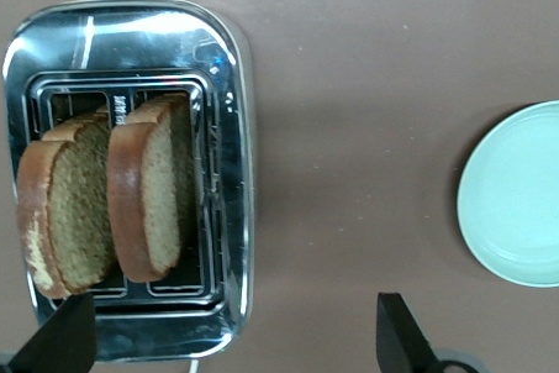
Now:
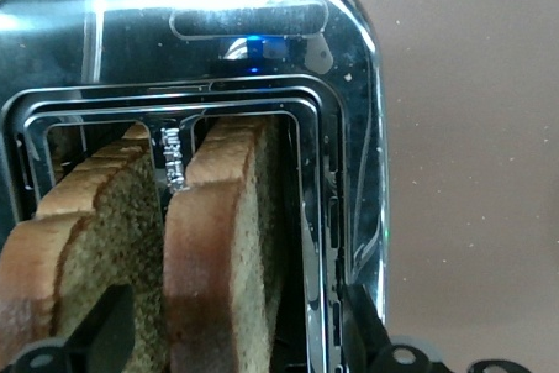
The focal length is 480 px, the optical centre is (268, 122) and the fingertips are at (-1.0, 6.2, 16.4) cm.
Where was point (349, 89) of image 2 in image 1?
[218, 76]
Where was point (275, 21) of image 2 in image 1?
[177, 38]
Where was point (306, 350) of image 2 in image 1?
[198, 238]
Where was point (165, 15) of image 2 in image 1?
[118, 34]
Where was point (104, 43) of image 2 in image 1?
[84, 48]
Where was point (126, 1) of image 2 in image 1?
[97, 26]
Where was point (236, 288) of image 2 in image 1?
[146, 176]
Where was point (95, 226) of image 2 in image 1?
[74, 149]
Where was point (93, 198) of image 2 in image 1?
[74, 134]
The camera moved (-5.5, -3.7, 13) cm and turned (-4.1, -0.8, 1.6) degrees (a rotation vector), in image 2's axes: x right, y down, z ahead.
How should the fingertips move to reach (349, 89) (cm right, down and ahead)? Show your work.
Match in image 1: (218, 76)
Lens distortion: small
Corrected for the turn = (218, 76) rotated by (4.1, 0.8, -1.6) degrees = (223, 42)
Disparity in x = 223 - 349 = -126 px
Pixels from centre = 223 - 268 = -45 px
Depth = (focal length * move right - pixels from centre * move ahead) / disparity = (480 * (-5.5) - (-45) * 13) / (-126) = (-2640 - (-585)) / (-126) = -2055 / (-126) = 16.3 cm
Right of the camera = (x - centre x) * depth / focal length = (349 - 268) * 16.3 / 480 = 2.8 cm
Down from the camera = (y - centre y) * depth / focal length = (89 - 122) * 16.3 / 480 = -1.1 cm
From the fingertips = (right, down, depth) - fingertips = (2.8, -1.1, 16.3) - (-1.0, 6.2, 16.4) = (3.8, -7.3, -0.1) cm
Would closing now pinch that exact spot? no
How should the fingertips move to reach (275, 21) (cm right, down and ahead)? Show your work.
Match in image 1: (177, 38)
Lens distortion: small
Corrected for the turn = (177, 38) rotated by (4.1, 0.8, -1.6) degrees = (180, 5)
Disparity in x = 180 - 275 = -95 px
Pixels from centre = 180 - 268 = -88 px
Depth = (focal length * move right - pixels from centre * move ahead) / disparity = (480 * (-5.5) - (-88) * 13) / (-95) = (-2640 - (-1144)) / (-95) = -1496 / (-95) = 15.7 cm
Right of the camera = (x - centre x) * depth / focal length = (275 - 268) * 15.7 / 480 = 0.2 cm
Down from the camera = (y - centre y) * depth / focal length = (21 - 122) * 15.7 / 480 = -3.3 cm
From the fingertips = (right, down, depth) - fingertips = (0.2, -3.3, 15.7) - (-1.0, 6.2, 16.4) = (1.2, -9.5, -0.7) cm
Would closing now pinch that exact spot? no
